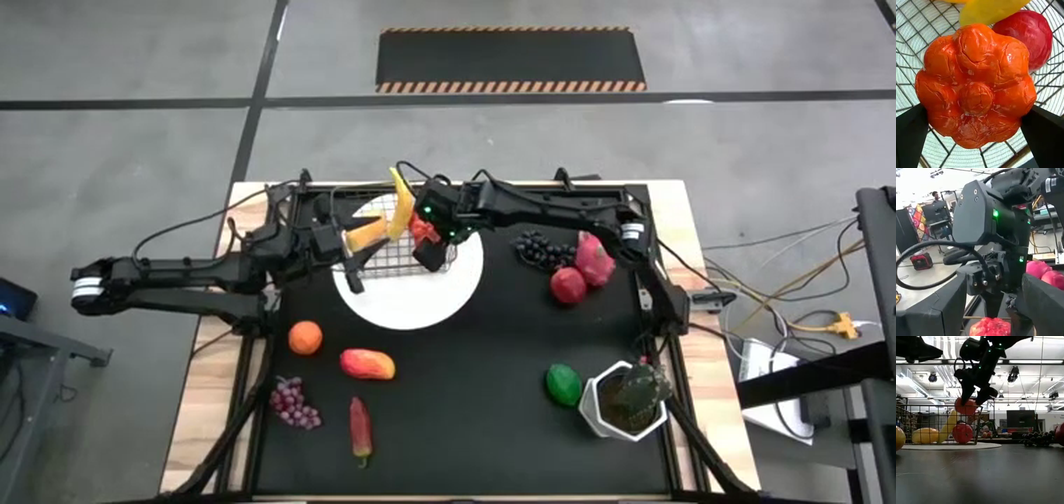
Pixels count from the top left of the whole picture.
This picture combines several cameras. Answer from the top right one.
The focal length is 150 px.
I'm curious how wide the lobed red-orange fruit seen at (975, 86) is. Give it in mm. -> 63
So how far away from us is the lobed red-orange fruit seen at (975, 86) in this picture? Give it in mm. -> 77
